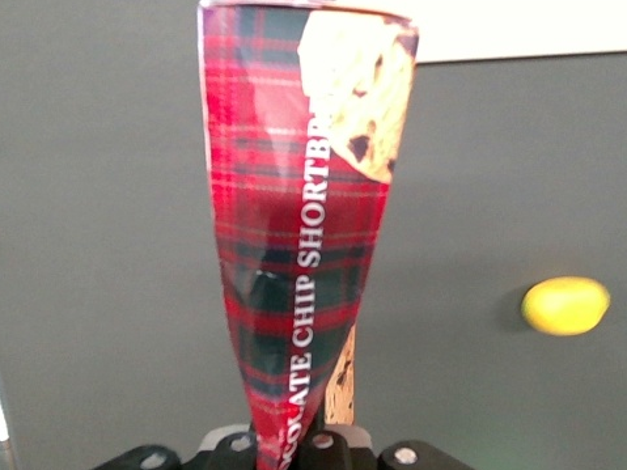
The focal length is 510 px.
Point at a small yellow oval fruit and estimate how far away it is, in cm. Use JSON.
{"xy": [563, 305], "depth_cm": 50.6}
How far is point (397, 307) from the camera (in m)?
0.550
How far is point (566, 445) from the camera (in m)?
0.591
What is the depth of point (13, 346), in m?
0.562
